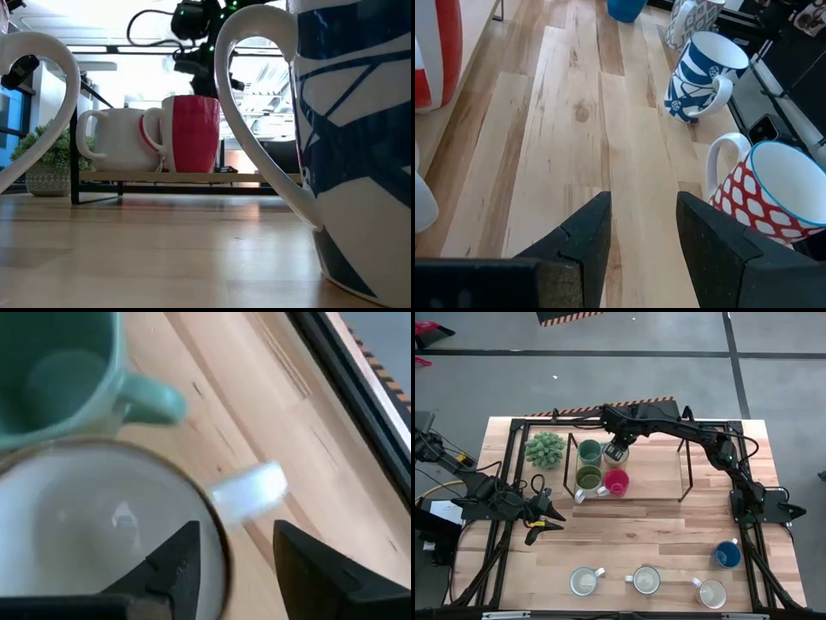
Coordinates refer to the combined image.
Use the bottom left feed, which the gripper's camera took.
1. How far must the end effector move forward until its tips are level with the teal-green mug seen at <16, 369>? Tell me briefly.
About 0.090 m along the axis.
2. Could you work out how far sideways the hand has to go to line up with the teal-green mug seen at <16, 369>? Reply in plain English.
0.122 m left to line up with the teal-green mug seen at <16, 369>.
